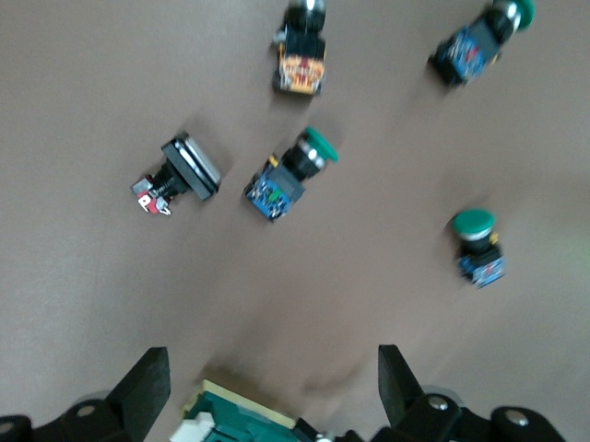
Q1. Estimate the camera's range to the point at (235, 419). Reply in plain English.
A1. It's roughly 33.5 centimeters from the lens.

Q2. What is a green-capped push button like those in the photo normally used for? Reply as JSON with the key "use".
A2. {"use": "pressing by hand to operate an electrical circuit, such as starting a machine"}

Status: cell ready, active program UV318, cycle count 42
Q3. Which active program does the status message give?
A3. The active program is UV318.

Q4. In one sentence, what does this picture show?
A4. Push buttons and other electrical components lie scattered on a plain surface, with a black gripper and part of a green object visible at the bottom.

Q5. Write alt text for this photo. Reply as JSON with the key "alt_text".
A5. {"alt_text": "Overhead view of several electrical switch parts, some with green caps, scattered on a plain greyish-beige surface, with black gripper fingers at the bottom edge."}

